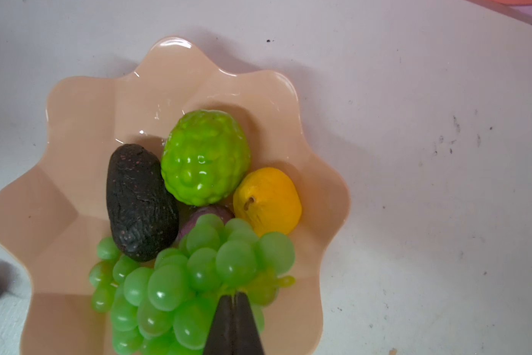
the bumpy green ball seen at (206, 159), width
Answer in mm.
Probably around 61 mm.
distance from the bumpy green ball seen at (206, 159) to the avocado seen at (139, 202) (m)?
Straight line: 0.060 m.
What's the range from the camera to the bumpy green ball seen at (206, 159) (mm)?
The bumpy green ball seen at (206, 159) sits about 179 mm away.
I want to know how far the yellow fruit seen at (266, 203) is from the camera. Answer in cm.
That's 18.5 cm.
